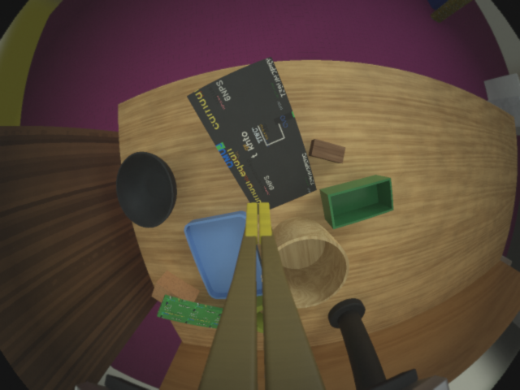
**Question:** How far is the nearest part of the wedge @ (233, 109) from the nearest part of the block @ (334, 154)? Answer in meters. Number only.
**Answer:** 0.007

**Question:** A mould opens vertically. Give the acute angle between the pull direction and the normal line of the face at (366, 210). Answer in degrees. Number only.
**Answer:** 88

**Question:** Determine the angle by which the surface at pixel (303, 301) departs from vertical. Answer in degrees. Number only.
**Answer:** 3

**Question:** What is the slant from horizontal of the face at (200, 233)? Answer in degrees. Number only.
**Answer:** 0

